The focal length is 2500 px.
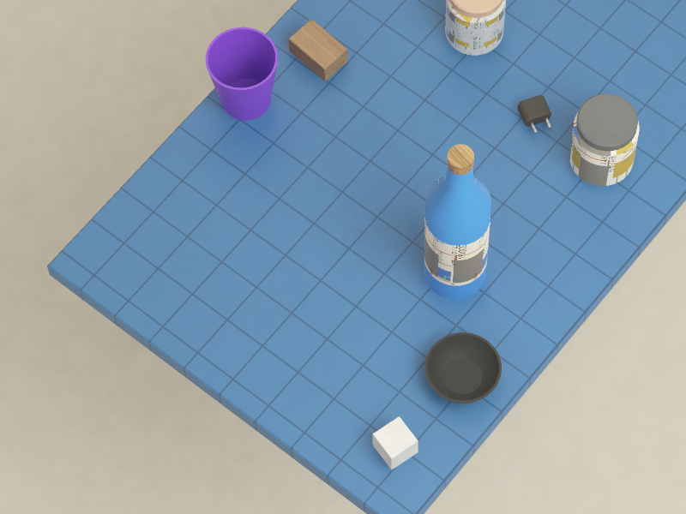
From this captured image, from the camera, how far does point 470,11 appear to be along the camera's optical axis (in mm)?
3094

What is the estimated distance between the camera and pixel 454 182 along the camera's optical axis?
2.813m

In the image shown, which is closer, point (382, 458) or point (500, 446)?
point (382, 458)

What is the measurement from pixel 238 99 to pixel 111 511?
0.883m

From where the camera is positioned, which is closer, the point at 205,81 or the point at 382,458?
the point at 382,458

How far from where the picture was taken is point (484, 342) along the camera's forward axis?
2.985 metres

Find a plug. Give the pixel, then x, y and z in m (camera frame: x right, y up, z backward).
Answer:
[534,111], at (0.239, 0.181, -3.125)

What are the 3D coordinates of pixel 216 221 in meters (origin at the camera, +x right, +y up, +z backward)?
(-0.156, 0.044, -3.093)

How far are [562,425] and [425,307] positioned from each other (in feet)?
2.596

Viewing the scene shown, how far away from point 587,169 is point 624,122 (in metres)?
0.082

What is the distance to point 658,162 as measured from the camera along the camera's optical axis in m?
3.116

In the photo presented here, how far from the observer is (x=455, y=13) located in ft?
10.216

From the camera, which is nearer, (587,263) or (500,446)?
(587,263)

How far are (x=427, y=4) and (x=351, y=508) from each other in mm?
863

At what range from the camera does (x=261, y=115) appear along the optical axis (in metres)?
3.154

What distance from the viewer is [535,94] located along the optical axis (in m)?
3.161

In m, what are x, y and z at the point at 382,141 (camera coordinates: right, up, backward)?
(0.050, 0.145, -3.137)

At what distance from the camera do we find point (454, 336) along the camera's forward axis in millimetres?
2988
